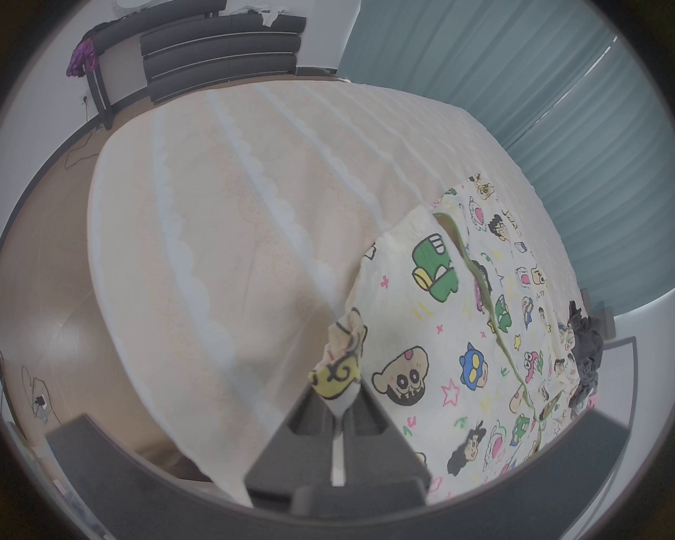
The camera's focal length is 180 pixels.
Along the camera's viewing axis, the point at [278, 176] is 14 cm out.
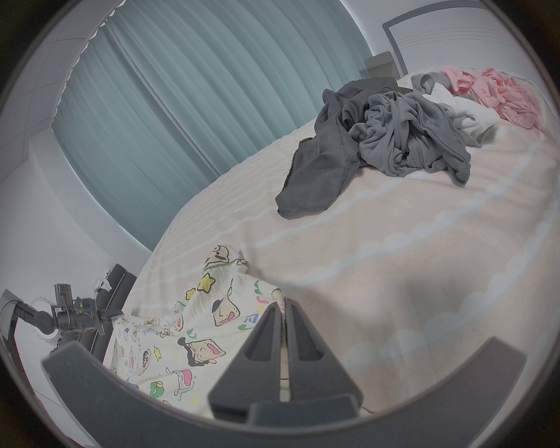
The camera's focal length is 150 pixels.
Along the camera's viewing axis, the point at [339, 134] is 20 cm out.
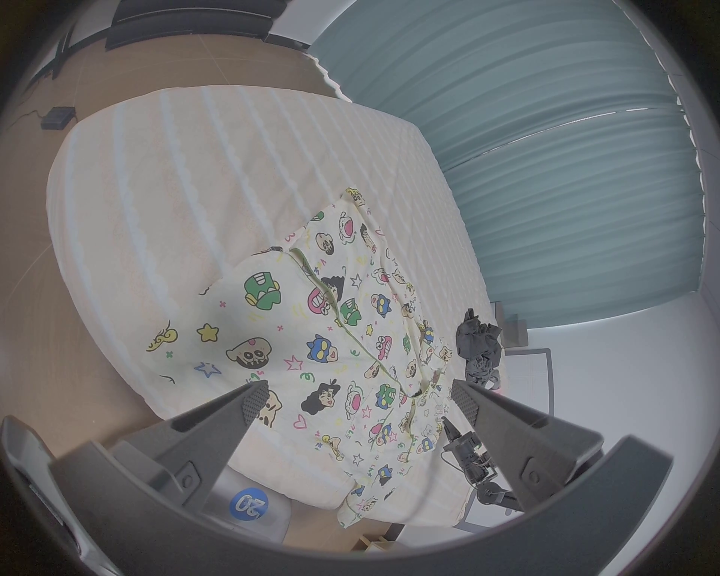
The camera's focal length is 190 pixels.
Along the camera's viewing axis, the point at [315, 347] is 26 cm out.
